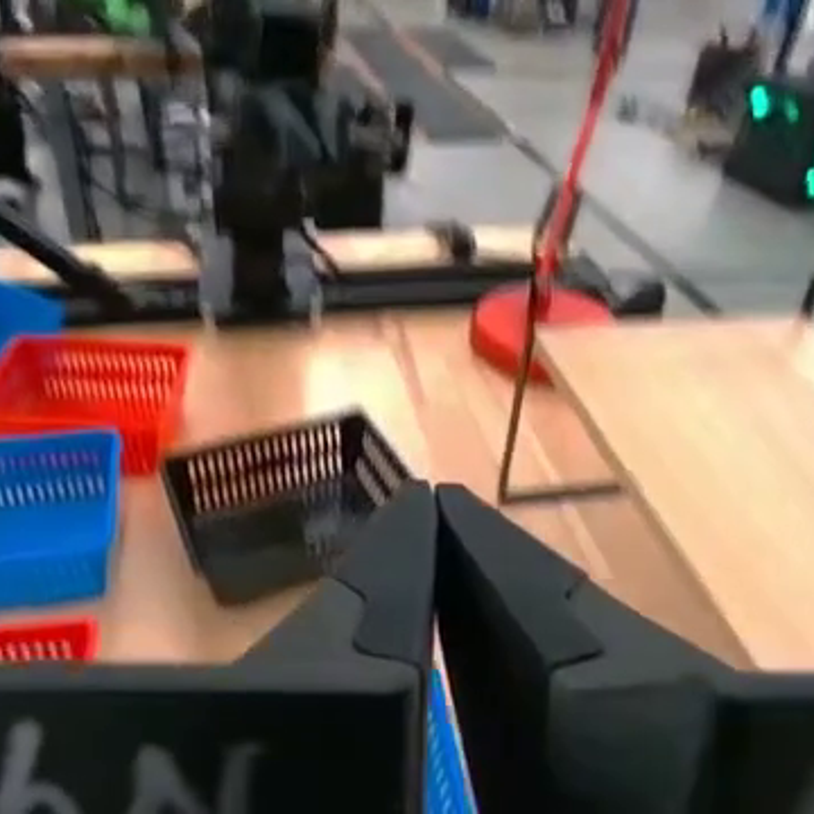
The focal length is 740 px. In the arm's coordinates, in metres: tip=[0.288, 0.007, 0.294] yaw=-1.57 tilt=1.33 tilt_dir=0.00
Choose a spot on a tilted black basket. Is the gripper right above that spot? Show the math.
Tilted black basket: pixel (288, 498)
Going straight down, the gripper lands: below the picture
Gap right in the picture: about -0.059 m
Gap up in the picture: about 0.320 m
Picture right, in the arm's axes = (cos(yaw), sin(yaw)) = (cos(-1.57), sin(-1.57)) = (0.001, -1.000)
Picture up, in the arm's axes = (-sin(yaw), cos(yaw)) = (1.000, 0.001)
Move = gap right * picture right + gap up * picture up = -0.059 * (0.001, -1.000) + 0.320 * (1.000, 0.001) = (0.320, 0.059) m
New position = tip + move = (0.288, 0.007) + (0.320, 0.059) = (0.608, 0.066) m
Distance to move = sqrt(0.320^2 + 0.059^2) = 0.325 m
Lined up (within 0.02 m)? 0.325 >= 0.02, so no
